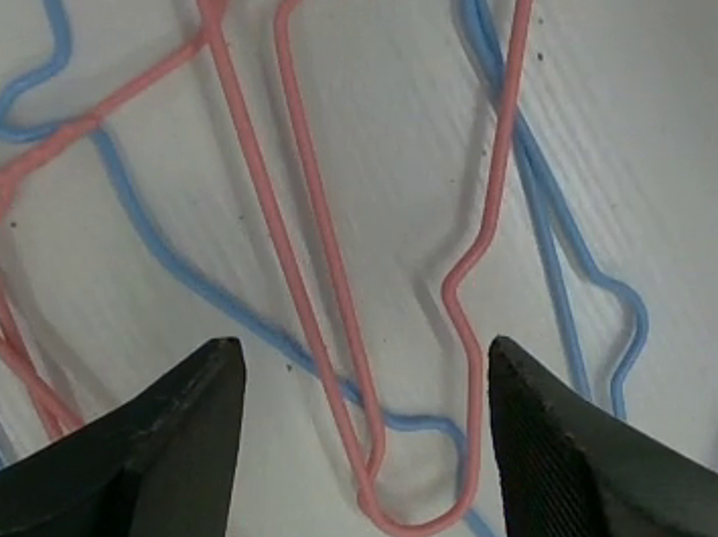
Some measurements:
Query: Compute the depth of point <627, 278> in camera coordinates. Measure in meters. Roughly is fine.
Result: 0.25 m.
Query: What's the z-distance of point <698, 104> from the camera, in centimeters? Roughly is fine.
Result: 24 cm.
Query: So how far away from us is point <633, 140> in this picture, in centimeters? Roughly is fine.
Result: 24 cm.
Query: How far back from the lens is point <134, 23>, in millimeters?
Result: 218 mm.
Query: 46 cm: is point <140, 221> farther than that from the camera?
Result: No.
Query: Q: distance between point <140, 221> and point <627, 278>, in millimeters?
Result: 148 mm.
